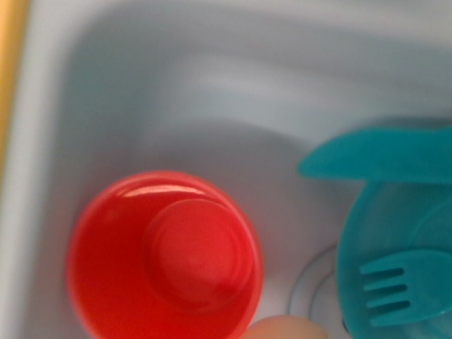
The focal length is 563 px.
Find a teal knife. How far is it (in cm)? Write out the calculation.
Position in the image: (432, 154)
Endpoints: (434, 182), (436, 129)
Size in pixels = sqrt((436 - 434)^2 + (182 - 129)^2) = 53 px
True size ≈ 1.7 cm
Distance from the camera = focal length * true size / size in pixels = 563 * 1.7 / 53 = 18.1 cm
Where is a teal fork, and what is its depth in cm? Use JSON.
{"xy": [443, 283], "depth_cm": 19.1}
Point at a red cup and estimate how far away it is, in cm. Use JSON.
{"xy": [164, 270], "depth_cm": 20.6}
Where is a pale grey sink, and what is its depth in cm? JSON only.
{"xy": [164, 75], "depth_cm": 19.0}
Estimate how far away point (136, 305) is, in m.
0.192
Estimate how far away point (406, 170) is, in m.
0.185
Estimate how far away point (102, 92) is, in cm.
16.7
